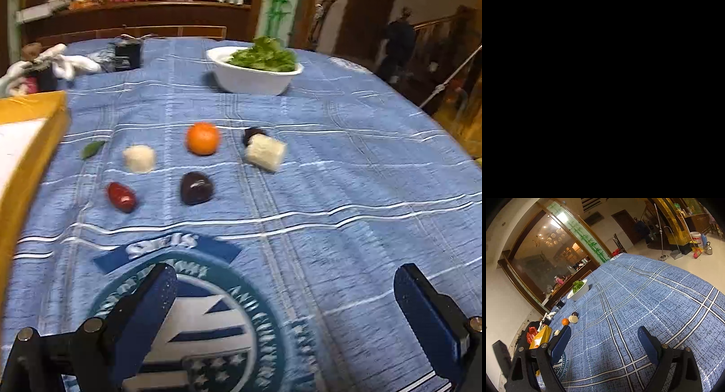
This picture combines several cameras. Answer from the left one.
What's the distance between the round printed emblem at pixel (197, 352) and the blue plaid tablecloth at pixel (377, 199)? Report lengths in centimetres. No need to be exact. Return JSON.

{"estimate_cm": 21}

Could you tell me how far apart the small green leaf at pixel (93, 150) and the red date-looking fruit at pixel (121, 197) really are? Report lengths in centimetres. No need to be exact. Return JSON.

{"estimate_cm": 10}

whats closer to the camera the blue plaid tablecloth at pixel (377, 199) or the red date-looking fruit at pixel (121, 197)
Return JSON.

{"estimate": "red date-looking fruit"}

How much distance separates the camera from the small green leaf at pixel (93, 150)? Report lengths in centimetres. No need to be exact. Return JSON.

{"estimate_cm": 26}

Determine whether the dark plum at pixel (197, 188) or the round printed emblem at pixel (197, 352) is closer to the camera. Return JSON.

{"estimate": "round printed emblem"}

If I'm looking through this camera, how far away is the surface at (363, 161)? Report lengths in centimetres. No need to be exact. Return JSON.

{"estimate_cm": 30}

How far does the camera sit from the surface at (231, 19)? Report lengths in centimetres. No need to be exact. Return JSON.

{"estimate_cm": 106}

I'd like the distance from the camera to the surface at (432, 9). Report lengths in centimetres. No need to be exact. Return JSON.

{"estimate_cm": 329}

